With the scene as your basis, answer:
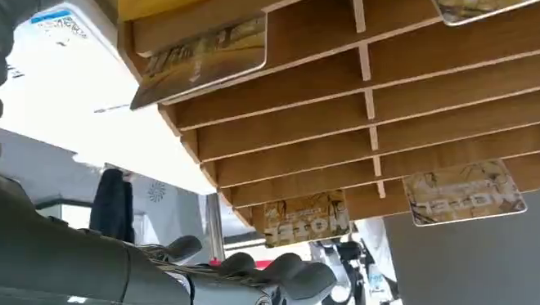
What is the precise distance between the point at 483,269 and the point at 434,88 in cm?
22.1

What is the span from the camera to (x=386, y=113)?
0.187 meters

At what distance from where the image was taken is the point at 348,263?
80.61 inches

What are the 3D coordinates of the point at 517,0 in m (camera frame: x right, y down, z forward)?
(0.069, -0.042, 0.106)

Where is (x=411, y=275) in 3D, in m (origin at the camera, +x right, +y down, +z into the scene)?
(0.131, 0.116, 0.335)

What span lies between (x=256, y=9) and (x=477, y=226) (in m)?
0.302

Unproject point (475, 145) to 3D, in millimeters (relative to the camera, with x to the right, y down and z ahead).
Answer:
(120, -4, 217)

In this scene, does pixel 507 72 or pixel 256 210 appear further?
pixel 256 210

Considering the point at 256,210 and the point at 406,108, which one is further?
the point at 256,210

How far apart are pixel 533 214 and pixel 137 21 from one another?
360mm

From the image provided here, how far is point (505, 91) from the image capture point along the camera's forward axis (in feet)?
0.575

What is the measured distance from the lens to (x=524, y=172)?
227 millimetres

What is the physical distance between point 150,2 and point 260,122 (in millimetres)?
83

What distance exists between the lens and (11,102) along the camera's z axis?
0.921 ft

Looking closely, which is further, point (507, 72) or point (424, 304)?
point (424, 304)

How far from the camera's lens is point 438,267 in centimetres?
33.1

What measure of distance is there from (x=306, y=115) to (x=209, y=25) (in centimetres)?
7.4

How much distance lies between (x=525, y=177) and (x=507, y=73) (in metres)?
0.083

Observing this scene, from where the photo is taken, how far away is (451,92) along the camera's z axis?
181 mm

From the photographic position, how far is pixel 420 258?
338 mm

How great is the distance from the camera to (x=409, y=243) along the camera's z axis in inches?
13.62
